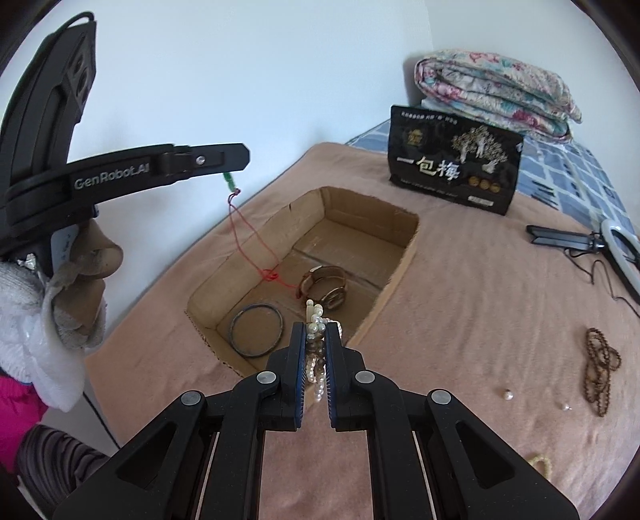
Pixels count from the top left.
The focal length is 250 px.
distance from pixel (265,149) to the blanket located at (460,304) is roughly 18.4 inches
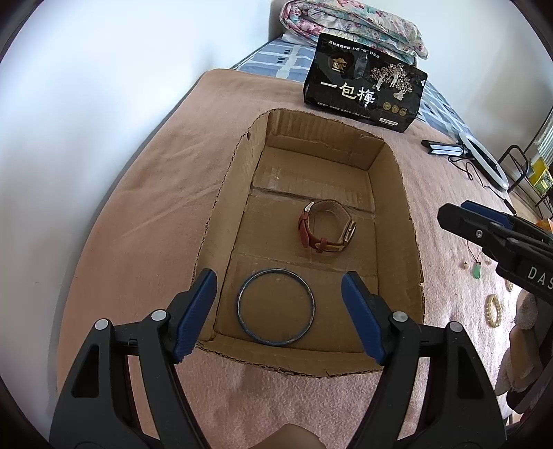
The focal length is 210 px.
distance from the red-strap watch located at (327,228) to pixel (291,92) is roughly 12.6 inches
